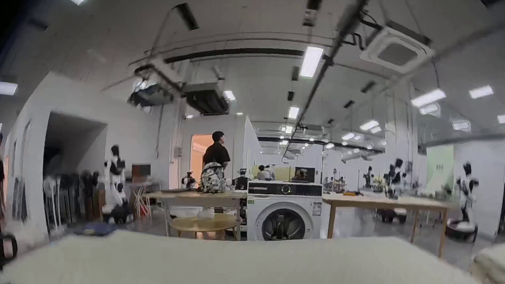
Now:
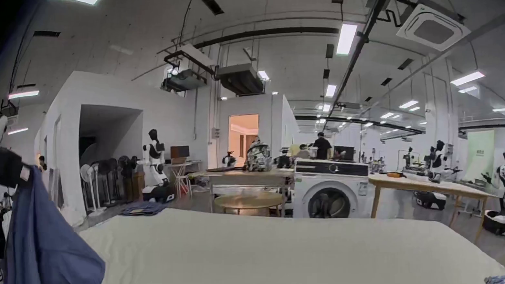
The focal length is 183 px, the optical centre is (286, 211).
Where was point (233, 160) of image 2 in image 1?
[192, 180]
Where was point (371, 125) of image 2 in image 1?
[332, 146]
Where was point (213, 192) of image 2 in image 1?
[170, 213]
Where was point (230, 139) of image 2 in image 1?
[192, 159]
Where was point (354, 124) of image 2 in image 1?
[316, 145]
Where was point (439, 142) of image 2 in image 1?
[399, 160]
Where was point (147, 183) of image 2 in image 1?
[108, 202]
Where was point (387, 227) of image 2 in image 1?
[339, 247]
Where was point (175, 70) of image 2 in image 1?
[143, 84]
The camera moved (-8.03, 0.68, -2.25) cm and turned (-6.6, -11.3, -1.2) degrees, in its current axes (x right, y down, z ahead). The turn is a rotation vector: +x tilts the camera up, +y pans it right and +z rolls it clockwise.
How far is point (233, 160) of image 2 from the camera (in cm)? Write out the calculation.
Same point in image 1: (192, 180)
Lens distortion: too large to triangulate
Depth ~ 363.2 cm
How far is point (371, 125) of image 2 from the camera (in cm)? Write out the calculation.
Same point in image 1: (332, 146)
Lens distortion: too large to triangulate
Depth ~ 675.8 cm
